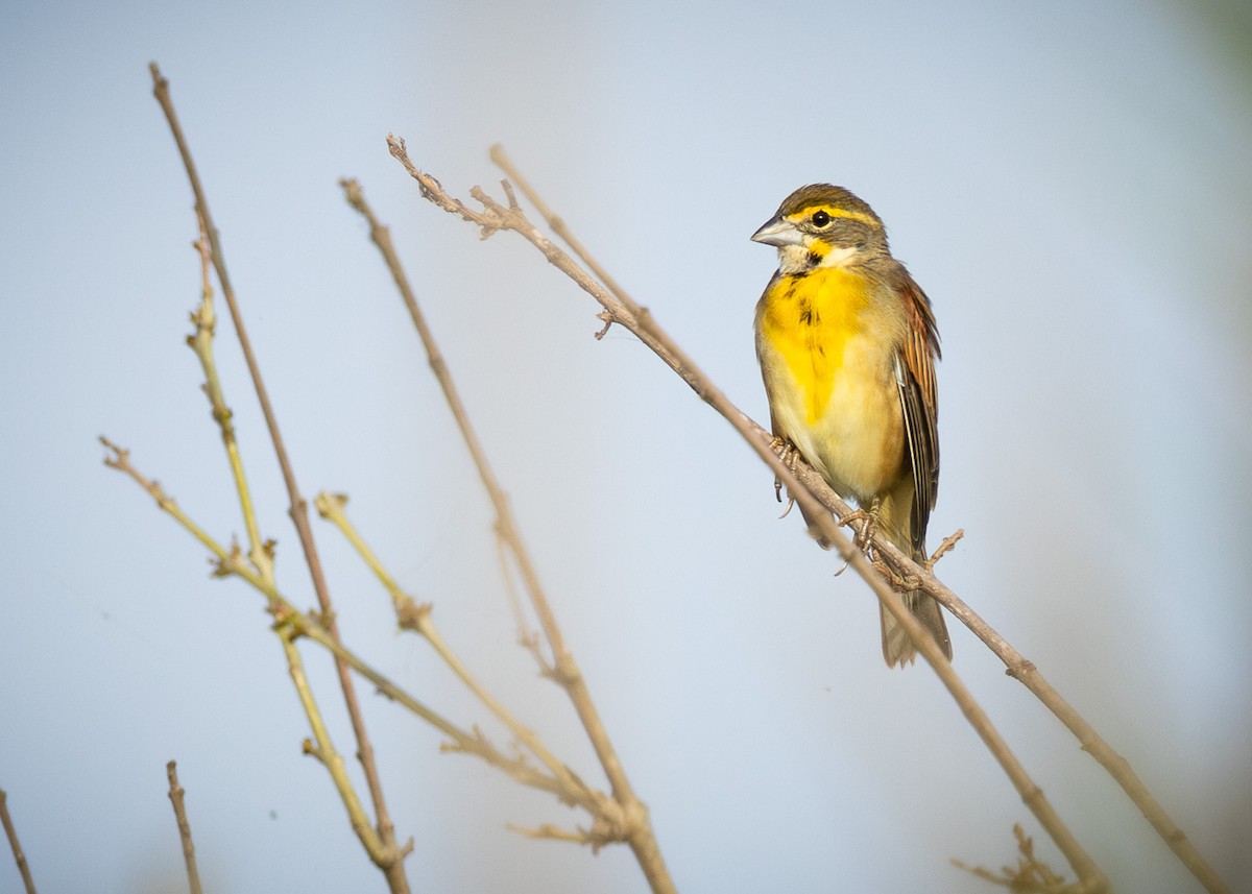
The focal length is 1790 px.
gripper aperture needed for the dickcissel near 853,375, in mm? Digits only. 51
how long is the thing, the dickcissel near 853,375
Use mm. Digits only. 143
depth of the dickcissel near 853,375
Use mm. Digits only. 518
